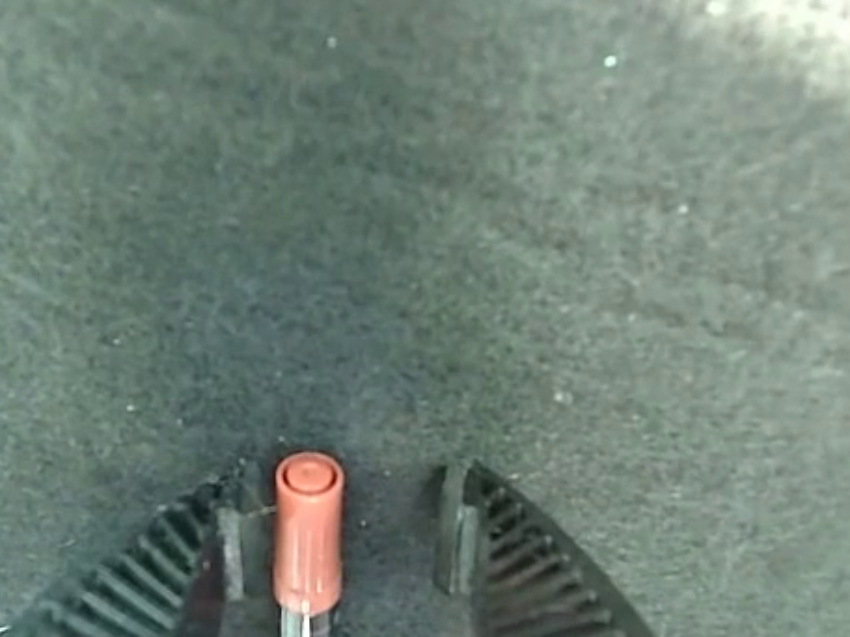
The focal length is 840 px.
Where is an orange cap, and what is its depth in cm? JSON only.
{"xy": [308, 563], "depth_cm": 12.2}
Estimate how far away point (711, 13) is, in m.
0.097
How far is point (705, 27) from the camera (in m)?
0.098
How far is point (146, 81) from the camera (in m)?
0.106
